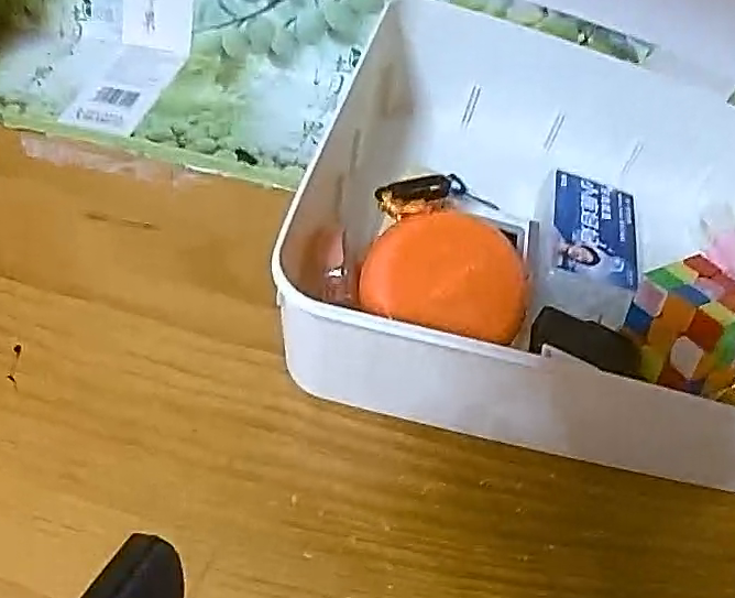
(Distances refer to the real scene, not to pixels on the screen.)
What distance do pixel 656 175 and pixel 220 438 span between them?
13.06 inches

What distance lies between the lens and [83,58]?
439mm

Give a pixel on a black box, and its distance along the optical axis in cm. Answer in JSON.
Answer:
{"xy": [584, 341], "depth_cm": 32.0}

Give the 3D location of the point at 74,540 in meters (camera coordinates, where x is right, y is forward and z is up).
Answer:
(-0.129, 0.259, -0.100)

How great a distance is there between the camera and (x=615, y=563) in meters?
0.28

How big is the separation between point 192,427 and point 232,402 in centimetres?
2.3

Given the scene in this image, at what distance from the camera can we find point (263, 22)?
0.42 meters

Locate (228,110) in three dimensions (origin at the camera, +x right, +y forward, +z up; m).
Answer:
(-0.092, 0.423, 0.122)

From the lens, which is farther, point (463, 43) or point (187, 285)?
point (463, 43)

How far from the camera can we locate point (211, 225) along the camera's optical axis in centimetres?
36.8

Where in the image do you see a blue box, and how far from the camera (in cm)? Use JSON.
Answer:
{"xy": [595, 239], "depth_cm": 35.4}

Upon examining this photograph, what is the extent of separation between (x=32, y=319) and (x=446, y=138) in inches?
10.84

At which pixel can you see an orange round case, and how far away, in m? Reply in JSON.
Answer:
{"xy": [443, 281], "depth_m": 0.286}

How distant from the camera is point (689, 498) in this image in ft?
1.01

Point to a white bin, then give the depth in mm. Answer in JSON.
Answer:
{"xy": [573, 410], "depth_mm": 268}

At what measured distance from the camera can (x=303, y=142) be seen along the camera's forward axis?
414mm

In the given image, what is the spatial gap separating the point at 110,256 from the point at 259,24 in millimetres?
188

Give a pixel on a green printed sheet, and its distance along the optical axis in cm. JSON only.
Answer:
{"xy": [194, 52], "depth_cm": 45.1}

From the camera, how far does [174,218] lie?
367mm

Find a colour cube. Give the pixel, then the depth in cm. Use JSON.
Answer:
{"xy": [700, 316], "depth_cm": 29.2}

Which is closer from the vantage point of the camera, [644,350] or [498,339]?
[498,339]

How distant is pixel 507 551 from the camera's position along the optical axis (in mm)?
282

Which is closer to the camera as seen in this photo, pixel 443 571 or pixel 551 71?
pixel 443 571
